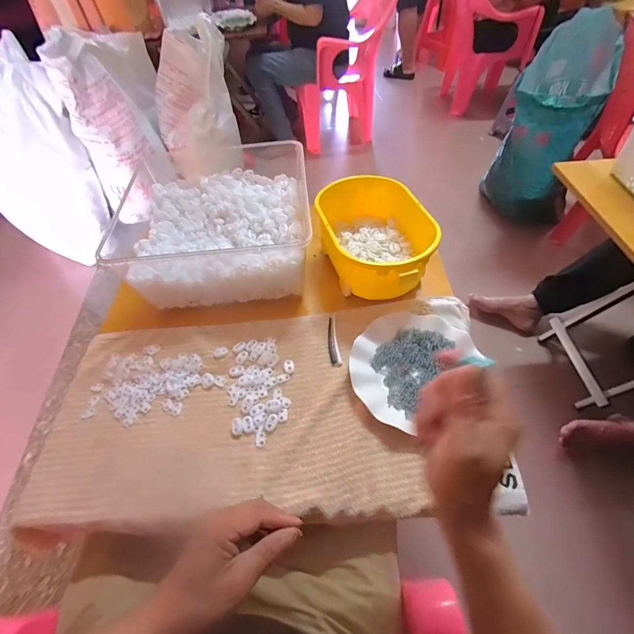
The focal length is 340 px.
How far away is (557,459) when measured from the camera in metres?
0.858

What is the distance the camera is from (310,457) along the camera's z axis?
0.423 metres

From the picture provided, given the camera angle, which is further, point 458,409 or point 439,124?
point 439,124

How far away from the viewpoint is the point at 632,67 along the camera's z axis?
99.5 cm

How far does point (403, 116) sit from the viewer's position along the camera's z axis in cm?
224.5

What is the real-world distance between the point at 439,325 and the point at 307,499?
30.3cm

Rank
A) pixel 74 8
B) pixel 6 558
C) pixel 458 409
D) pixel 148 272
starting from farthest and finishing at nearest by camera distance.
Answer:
pixel 74 8, pixel 6 558, pixel 148 272, pixel 458 409

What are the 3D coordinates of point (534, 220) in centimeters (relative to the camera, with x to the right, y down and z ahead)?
(93.0, -41.4, 144.5)

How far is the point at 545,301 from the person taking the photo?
3.542 ft

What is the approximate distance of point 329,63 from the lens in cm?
165.1

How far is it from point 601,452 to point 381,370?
74.4 centimetres

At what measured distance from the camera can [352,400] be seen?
0.461 metres

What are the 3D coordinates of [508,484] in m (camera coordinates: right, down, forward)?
(0.222, 0.195, 0.393)

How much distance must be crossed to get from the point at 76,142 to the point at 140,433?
4.937 ft

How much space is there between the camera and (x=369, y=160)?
6.342 feet

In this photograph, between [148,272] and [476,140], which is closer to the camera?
[148,272]

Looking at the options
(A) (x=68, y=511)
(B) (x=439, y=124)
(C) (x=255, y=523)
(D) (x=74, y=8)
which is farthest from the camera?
(B) (x=439, y=124)

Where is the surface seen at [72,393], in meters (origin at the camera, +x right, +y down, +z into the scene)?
(-0.354, 0.111, 0.489)

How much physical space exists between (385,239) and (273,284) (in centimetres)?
22.4

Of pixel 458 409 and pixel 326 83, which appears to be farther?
pixel 326 83

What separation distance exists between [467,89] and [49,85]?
213.3 cm

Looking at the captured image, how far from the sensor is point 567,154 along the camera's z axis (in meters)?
1.072

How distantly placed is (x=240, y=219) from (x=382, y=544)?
0.535 m
